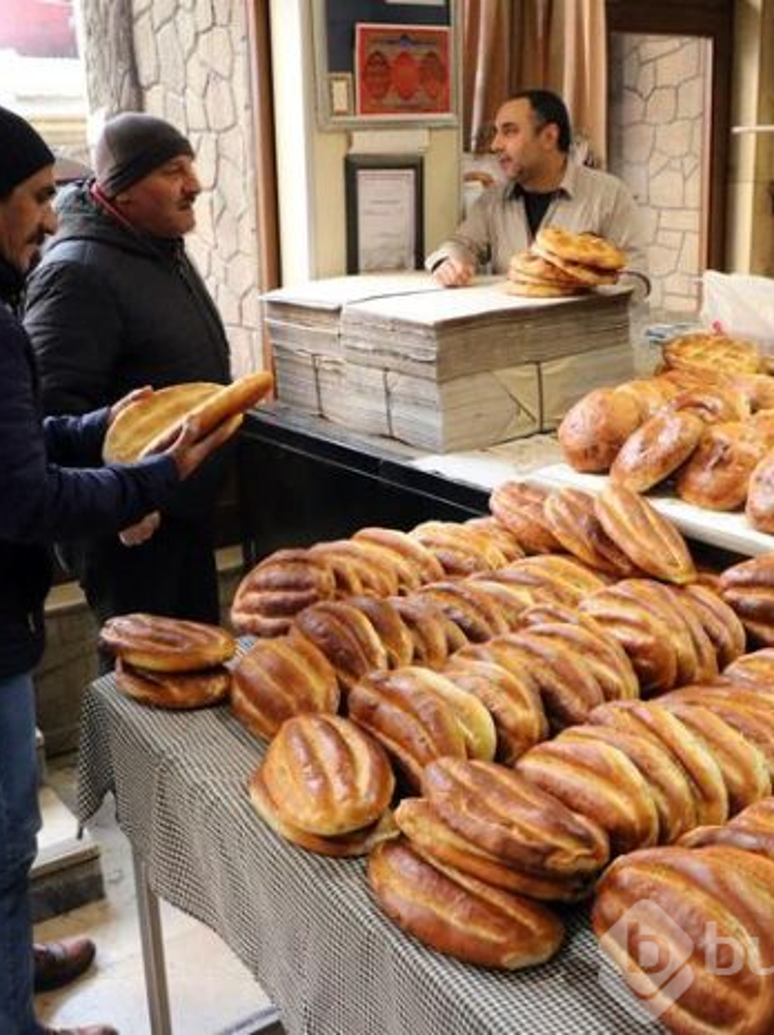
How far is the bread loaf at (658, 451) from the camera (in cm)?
218.0
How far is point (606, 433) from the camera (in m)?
2.346
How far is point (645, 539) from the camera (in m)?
1.947
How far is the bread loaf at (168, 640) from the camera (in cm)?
183.8
